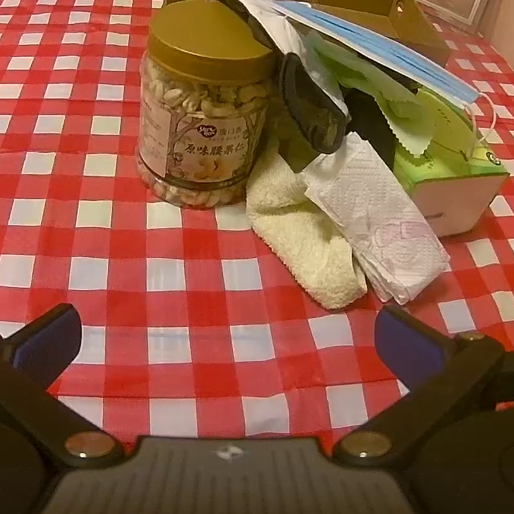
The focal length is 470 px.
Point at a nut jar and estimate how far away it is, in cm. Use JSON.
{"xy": [207, 73], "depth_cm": 29.4}
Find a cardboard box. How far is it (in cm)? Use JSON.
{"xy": [368, 1], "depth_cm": 66.4}
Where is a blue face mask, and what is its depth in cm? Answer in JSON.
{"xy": [375, 47], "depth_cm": 31.6}
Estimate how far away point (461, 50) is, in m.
0.649
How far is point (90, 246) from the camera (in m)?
0.337
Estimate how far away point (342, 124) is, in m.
0.316
